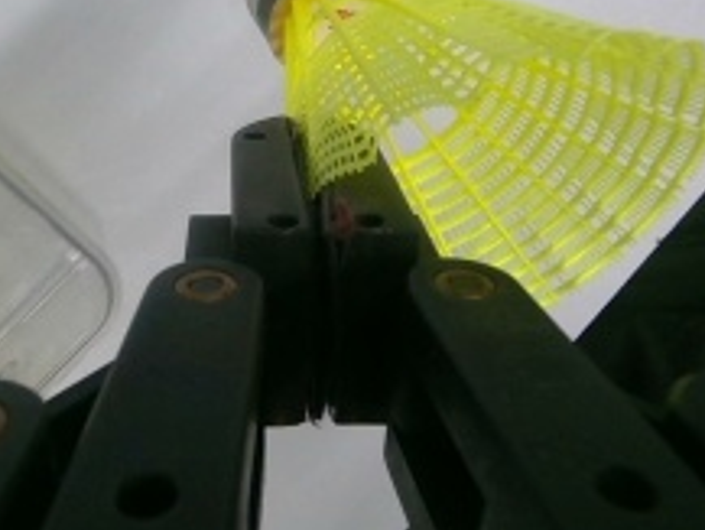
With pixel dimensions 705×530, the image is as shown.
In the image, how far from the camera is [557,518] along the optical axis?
5.2 cm

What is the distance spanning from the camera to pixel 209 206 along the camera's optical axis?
20.4 centimetres

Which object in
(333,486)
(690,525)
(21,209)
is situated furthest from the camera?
(333,486)

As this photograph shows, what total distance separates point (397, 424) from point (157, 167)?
0.434ft

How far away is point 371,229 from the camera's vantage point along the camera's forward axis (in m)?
0.086

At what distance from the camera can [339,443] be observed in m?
0.236

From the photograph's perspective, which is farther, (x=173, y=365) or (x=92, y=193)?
(x=92, y=193)

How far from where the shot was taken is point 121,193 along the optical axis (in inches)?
7.60

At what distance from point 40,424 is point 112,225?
14.4 centimetres

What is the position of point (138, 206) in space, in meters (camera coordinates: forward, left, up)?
(0.196, 0.062, 0.017)

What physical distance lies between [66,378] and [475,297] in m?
0.156

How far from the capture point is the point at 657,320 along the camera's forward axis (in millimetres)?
341

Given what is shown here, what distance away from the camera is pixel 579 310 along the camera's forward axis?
0.860 ft

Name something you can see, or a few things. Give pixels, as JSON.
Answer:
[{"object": "yellow shuttlecock", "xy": [482, 115]}]

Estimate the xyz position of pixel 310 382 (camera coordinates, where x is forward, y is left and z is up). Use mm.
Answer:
(91, 6, -15)

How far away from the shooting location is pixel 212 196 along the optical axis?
20.4 cm

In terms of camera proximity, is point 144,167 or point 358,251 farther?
point 144,167

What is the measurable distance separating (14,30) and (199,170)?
63 millimetres
